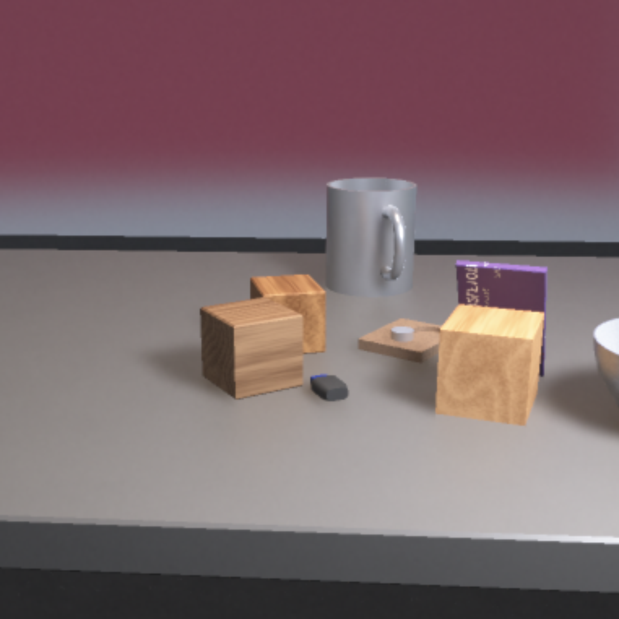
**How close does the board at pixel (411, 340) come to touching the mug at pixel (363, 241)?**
0.066 meters

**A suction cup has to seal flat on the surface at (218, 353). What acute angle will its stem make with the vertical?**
90 deg

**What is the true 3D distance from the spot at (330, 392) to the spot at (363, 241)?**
0.254 meters

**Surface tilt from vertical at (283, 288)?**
88 deg

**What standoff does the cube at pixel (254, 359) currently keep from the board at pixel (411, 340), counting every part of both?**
0.074 meters

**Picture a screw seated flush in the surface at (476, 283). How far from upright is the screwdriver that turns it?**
60 deg

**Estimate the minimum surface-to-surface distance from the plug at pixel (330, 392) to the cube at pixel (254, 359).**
0.006 meters

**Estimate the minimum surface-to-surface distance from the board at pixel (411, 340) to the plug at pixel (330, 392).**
0.075 meters

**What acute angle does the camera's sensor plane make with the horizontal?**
74 deg

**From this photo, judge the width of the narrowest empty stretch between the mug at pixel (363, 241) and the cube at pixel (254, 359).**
0.176 meters

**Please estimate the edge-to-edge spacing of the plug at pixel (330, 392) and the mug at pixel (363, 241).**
0.198 meters

